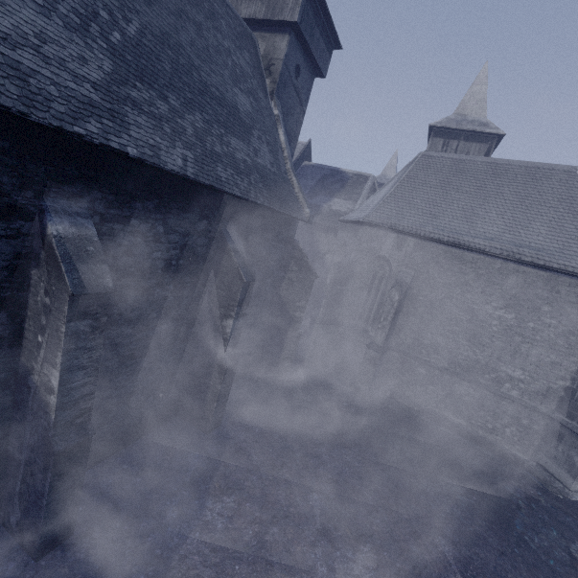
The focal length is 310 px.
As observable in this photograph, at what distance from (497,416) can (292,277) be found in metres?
9.92

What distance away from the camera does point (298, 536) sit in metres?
6.91

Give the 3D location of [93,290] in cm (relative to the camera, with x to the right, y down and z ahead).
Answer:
(-293, 3, 467)

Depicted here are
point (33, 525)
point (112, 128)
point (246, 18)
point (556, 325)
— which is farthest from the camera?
point (246, 18)

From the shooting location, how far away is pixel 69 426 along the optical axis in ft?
16.6

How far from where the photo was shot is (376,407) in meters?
13.4

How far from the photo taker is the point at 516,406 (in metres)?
11.7

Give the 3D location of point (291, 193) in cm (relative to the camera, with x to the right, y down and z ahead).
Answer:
(13, -373, 1187)

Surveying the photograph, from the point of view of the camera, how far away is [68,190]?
4863 millimetres

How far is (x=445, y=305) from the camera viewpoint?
13230 millimetres

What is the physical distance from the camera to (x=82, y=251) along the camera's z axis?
4.78 m

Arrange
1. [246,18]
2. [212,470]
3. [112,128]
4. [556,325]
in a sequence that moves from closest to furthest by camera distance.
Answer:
[112,128]
[212,470]
[556,325]
[246,18]

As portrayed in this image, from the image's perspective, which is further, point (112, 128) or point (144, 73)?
point (144, 73)

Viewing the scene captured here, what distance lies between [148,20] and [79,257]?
18.6ft

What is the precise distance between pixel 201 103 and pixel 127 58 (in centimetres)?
219

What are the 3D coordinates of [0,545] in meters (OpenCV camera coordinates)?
(-4.93, 4.39, 5.39)

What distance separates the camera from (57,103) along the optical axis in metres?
4.21

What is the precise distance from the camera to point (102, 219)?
5.49 m

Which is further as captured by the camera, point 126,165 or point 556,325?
point 556,325

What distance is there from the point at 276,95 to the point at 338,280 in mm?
8495

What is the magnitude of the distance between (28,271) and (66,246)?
0.79 metres

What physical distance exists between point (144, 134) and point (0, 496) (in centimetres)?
688

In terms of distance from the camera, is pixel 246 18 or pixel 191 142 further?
pixel 246 18
